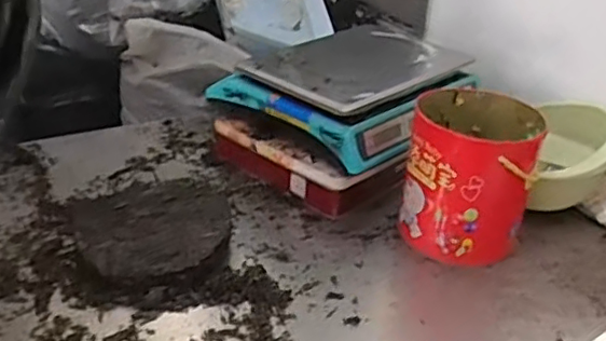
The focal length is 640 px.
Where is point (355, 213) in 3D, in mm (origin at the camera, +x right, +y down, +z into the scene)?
(76, 62, 936)

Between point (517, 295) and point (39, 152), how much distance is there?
0.759 metres

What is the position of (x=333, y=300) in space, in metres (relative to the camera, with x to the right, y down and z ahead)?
(0.037, 0.156, 0.769)

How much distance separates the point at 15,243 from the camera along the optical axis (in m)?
0.828

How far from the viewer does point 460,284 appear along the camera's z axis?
801mm

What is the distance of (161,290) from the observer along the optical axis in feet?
2.447

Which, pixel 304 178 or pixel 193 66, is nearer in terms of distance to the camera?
pixel 304 178

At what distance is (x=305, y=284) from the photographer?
792 millimetres

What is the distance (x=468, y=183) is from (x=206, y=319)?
13.87 inches

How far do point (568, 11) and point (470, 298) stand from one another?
1.942 feet

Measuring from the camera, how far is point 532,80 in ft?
4.020

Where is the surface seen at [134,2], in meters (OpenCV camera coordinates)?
(-0.342, -0.340, 1.300)

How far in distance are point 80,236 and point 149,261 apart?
0.305ft

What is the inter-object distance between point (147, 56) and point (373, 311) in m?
0.736

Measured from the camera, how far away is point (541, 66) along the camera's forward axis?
1.197 metres

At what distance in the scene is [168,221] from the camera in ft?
2.720

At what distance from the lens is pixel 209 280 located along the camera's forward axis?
77.0 cm

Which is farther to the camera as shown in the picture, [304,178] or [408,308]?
[304,178]

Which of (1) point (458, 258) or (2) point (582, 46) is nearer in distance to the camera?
(1) point (458, 258)

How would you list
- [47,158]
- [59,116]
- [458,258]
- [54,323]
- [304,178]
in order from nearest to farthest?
1. [54,323]
2. [458,258]
3. [304,178]
4. [47,158]
5. [59,116]

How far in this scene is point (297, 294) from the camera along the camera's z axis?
77.5cm

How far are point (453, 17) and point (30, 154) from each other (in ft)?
2.791

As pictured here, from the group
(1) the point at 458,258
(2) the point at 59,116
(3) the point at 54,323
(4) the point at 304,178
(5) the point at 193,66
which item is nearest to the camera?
(3) the point at 54,323
